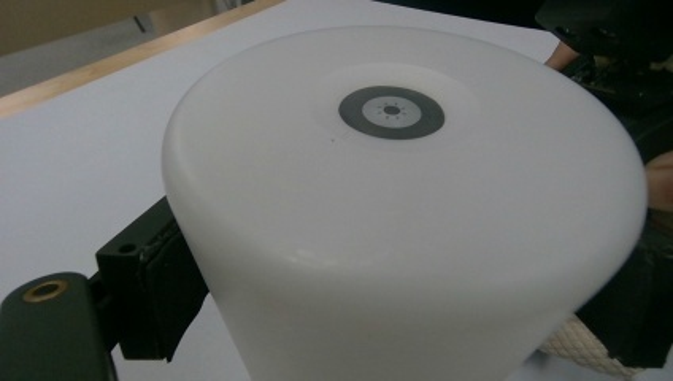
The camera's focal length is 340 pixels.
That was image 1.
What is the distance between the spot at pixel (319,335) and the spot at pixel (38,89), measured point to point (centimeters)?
43.0 centimetres
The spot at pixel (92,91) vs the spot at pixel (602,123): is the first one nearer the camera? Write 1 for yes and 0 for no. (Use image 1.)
0
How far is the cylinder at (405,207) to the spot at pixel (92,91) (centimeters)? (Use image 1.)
35.6 centimetres
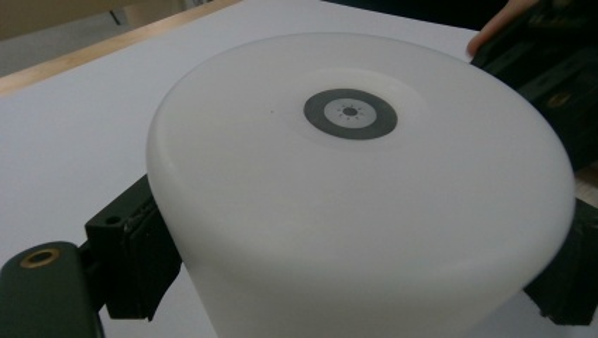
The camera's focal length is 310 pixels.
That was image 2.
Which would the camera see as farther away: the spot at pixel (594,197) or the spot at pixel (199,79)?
the spot at pixel (594,197)
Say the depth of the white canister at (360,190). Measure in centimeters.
5.7 centimetres
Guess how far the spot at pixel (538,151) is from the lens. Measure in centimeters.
6.4 centimetres
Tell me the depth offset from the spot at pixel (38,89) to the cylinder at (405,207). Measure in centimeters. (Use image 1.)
-29.2 centimetres
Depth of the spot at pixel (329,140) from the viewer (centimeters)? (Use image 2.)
6.6 centimetres
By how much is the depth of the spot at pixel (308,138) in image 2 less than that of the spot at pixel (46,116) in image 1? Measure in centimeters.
21.1 centimetres
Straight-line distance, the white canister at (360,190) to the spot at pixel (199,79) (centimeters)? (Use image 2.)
5.2 centimetres
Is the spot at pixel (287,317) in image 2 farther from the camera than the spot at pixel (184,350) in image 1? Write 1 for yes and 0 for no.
0
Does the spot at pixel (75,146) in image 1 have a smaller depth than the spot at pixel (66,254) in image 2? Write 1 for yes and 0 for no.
0
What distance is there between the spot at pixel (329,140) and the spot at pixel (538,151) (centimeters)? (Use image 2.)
4.4 centimetres
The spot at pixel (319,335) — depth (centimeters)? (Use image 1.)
4.8 centimetres
